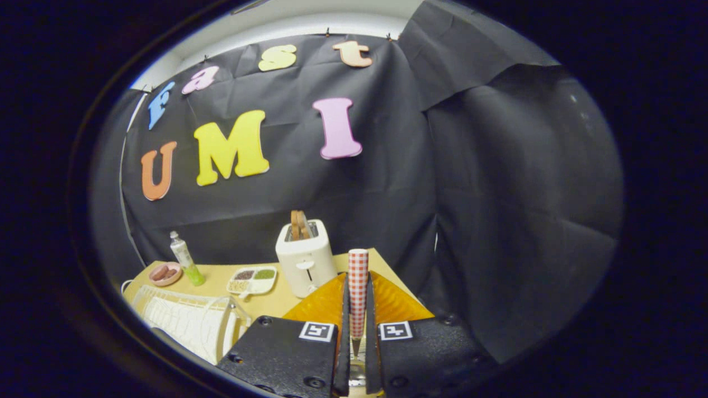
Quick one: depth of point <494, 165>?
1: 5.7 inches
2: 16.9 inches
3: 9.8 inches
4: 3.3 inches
2: 16.9 inches
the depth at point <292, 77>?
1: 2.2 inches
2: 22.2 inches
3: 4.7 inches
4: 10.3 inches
2: 22.2 inches
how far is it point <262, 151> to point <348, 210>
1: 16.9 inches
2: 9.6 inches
1: 16.9 inches
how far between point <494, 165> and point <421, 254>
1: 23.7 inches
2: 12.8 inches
1: 23.7 inches
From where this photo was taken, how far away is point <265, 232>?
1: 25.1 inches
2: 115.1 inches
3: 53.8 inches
1: 25.1 inches
